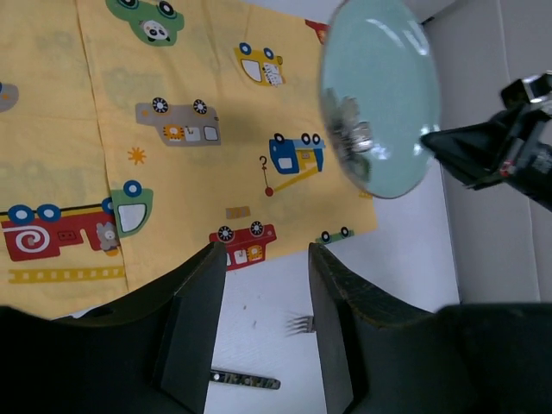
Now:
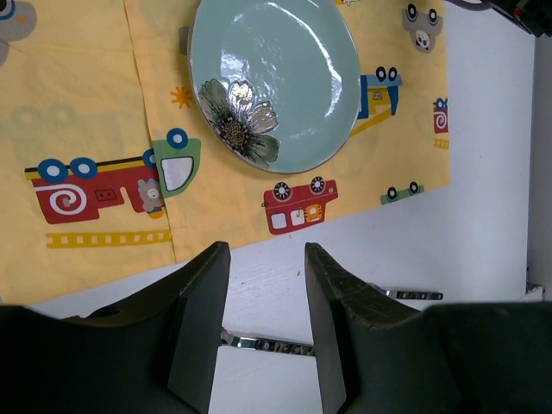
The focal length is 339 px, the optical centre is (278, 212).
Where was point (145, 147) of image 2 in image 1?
[104, 195]
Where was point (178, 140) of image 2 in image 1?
[134, 190]
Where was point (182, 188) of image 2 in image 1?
[136, 230]
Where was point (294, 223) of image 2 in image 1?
[238, 262]
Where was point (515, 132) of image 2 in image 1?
[429, 185]
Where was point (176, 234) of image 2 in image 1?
[130, 270]
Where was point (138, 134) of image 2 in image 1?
[98, 185]
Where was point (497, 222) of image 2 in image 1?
[425, 262]
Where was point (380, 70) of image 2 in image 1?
[305, 135]
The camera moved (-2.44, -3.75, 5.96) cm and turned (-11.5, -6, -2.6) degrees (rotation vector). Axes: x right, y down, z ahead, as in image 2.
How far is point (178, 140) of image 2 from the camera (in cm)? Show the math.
In image 1: (134, 190)
Lens distortion: small
Corrected for the turn = (134, 190) rotated by (11.5, 6, 2.6) degrees = (173, 116)
Disparity in y = 116 - 140 = -24 px
Pixels from centre = 116 - 212 = -96 px
Depth = (focal length * move down - pixels from centre * move ahead) / disparity = (339 * (-3.75) - (-96) * 5.96) / (-24) = (-1271.25 - (-572.16)) / (-24) = -699.09 / (-24) = 29.1 cm
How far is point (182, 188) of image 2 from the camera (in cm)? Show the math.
In image 1: (136, 230)
Lens distortion: small
Corrected for the turn = (136, 230) rotated by (11.5, 6, 2.6) degrees = (176, 157)
Disparity in y = 157 - 188 = -31 px
Pixels from centre = 157 - 212 = -55 px
Depth = (focal length * move down - pixels from centre * move ahead) / disparity = (339 * (-3.75) - (-55) * 5.96) / (-31) = (-1271.25 - (-327.8)) / (-31) = -943.45 / (-31) = 30.4 cm
